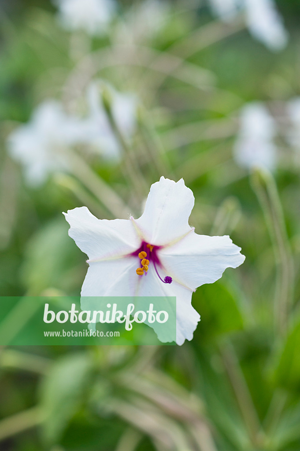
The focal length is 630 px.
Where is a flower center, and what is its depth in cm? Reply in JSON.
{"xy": [148, 258], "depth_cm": 10.9}
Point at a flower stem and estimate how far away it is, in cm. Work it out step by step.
Pixel: (279, 246)
Edge pixels: (266, 171), (285, 333)
Size in the image = √((285 − 266)² + (333 − 171)²) = 163 px
Physical size ≈ 3.4 cm
Distance = focal length × physical size / size in the image = 630 × 3.4 / 163 = 13.1 cm
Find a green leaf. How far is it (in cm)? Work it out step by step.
Pixel: (64, 393)
Edge pixels: (46, 441), (78, 353)
Size in the image = √((78 − 46)² + (441 − 353)²) = 94 px
Physical size ≈ 2.4 cm
Distance = focal length × physical size / size in the image = 630 × 2.4 / 94 = 16.1 cm
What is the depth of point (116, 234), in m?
0.10
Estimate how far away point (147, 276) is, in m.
0.11
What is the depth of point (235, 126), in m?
0.21
